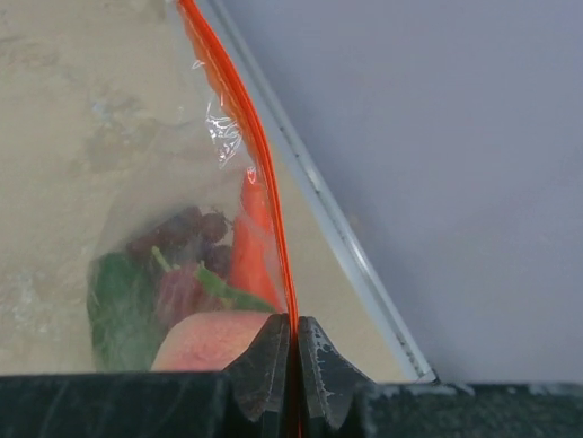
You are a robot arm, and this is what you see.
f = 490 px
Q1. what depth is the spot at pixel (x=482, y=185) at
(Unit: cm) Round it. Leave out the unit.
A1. 42

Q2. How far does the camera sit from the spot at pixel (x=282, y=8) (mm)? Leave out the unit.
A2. 548

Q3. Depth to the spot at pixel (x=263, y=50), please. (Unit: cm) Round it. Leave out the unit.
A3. 60

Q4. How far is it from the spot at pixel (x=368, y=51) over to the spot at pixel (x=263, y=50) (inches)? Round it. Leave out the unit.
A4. 7

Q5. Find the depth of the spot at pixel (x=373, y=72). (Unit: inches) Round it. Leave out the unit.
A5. 19

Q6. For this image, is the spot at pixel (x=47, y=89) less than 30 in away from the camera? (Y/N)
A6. Y

